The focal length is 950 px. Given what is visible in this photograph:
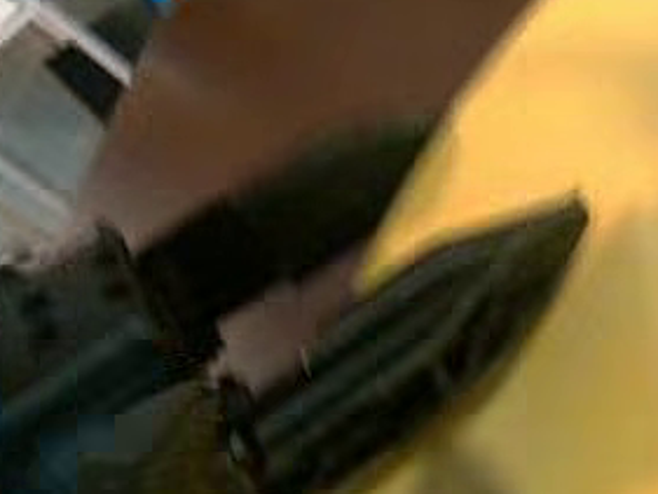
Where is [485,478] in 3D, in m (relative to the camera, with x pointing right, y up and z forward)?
(0.023, -0.034, 0.139)

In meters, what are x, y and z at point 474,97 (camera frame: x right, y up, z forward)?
(0.027, 0.028, 0.177)

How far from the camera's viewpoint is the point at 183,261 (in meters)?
0.19

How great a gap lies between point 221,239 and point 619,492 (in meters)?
0.10

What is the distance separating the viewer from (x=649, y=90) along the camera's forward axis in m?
0.14

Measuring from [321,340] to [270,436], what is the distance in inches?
0.70

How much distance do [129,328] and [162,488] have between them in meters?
0.05

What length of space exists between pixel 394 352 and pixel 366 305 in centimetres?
1.0

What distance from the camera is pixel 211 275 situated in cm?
18.9

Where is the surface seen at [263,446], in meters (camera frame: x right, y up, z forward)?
(-0.010, -0.032, 0.151)

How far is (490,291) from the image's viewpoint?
14.2cm

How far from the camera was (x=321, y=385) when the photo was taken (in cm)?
15.2

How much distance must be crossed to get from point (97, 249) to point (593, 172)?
82 millimetres

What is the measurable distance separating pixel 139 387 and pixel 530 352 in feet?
0.19

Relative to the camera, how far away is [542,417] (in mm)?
135

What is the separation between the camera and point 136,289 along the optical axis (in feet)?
0.48

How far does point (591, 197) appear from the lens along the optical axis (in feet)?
0.47

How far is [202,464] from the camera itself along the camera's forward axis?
0.363 feet
